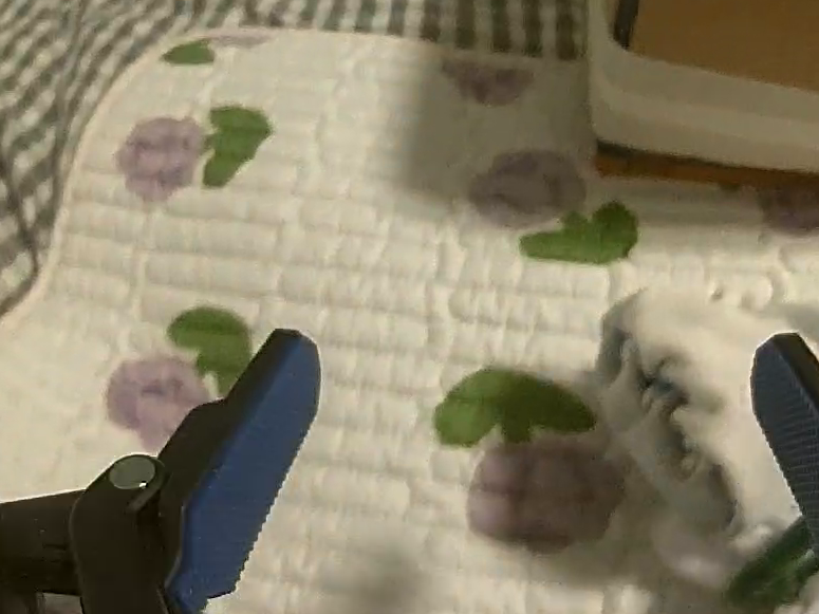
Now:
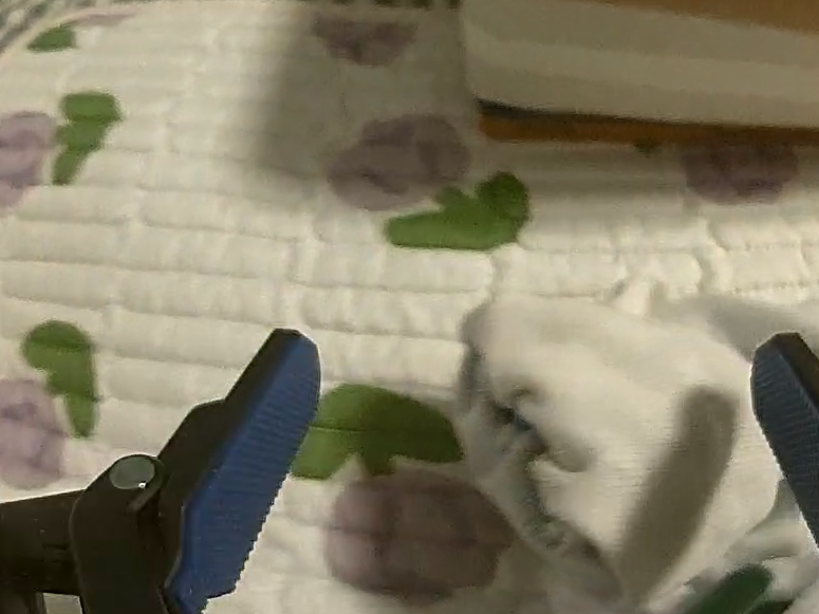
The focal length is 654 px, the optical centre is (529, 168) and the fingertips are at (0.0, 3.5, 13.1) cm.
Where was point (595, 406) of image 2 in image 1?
[722, 368]
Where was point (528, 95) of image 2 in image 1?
[643, 139]
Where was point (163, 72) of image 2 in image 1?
[304, 95]
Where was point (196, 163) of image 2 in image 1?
[348, 177]
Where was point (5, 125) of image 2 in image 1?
[148, 128]
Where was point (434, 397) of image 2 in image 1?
[566, 379]
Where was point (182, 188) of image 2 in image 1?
[337, 198]
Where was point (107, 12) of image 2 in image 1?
[239, 34]
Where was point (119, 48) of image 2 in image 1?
[257, 68]
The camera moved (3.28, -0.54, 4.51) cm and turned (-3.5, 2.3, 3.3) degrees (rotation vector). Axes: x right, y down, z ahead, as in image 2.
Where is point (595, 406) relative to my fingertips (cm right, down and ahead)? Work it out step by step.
Same point in image 1: (722, 368)
Lens distortion: too large to triangulate
Depth ≈ 11.6 cm
Right of the camera ≈ 1.2 cm
Down from the camera ≈ 4.4 cm
Offset = (right, down, depth) − fingertips = (1.2, 4.4, 11.6) − (0.0, 3.5, 13.1) = (1.2, 0.9, -1.5) cm
Would closing now pinch that exact spot? yes
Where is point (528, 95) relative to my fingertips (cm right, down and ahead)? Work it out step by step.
Same point in image 1: (643, 139)
Lens distortion: small
Without the rotation = (643, 139) rotated by (3.5, -2.3, -3.3) degrees = (614, 93)
Shift in x = 614 − 528 = 86 px
Pixels from centre = 614 − 529 = 85 px
Depth = (focal length × move right − pixels from centre × move ahead) ÷ shift = (654 × 3.28 − 85 × 4.51) ÷ 86 = (2145.12 − 383.35) ÷ 86 = 1761.77 ÷ 86 = 20.5 cm
Right of the camera = (x − centre x) × depth ÷ focal length = (528 − 529) × 20.5 ÷ 654 = 0.0 cm
Down from the camera = (y − centre y) × depth ÷ focal length = (95 − 168) × 20.5 ÷ 654 = -2.3 cm
Offset = (right, down, depth) − fingertips = (0.0, -2.3, 20.5) − (0.0, 3.5, 13.1) = (0.0, -5.8, 7.4) cm
Would closing now pinch that exact spot? no
